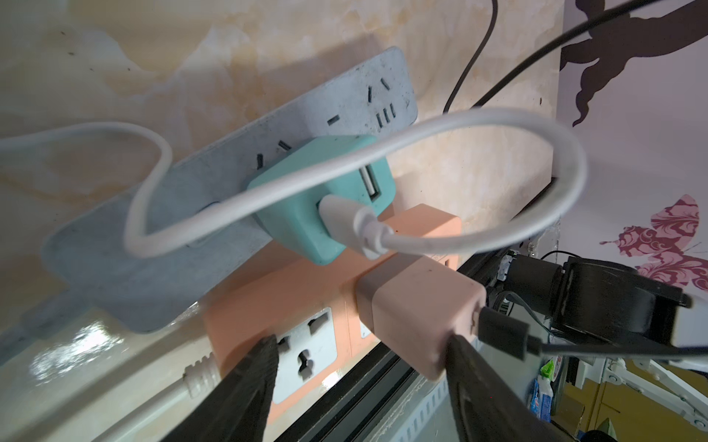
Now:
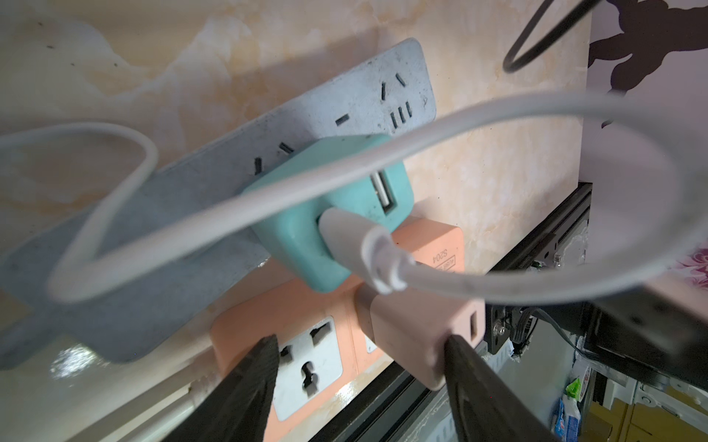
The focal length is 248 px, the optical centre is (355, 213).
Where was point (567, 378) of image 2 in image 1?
[542, 360]
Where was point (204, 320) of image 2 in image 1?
[209, 301]
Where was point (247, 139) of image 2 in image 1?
[251, 137]
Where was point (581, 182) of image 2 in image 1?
[553, 177]
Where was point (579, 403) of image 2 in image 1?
[552, 383]
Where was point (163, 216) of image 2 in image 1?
[179, 205]
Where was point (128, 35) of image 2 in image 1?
[140, 42]
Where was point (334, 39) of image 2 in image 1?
[325, 46]
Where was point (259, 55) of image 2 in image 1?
[257, 60]
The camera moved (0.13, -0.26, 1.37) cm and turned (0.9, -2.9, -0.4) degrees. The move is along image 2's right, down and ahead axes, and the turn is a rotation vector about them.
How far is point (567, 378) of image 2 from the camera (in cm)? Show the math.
Same point in image 1: (542, 360)
Lens distortion: small, but non-square pixels can throw off triangulation
Estimated depth ~ 57.5 cm
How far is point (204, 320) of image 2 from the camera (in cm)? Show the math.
Same point in image 1: (209, 301)
Lens distortion: small
Corrected for the turn = (209, 301) rotated by (-0.9, 2.9, 0.4) degrees = (224, 302)
Parallax in x = 224 - 204 = 20 px
Pixels from centre = 224 - 355 = -131 px
Depth = (focal length * move right - pixels from centre * move ahead) / parallax = (248 * 0.13 - (-131) * 1.37) / 20 = (32.24 - (-179.47)) / 20 = 211.71 / 20 = 10.6 cm
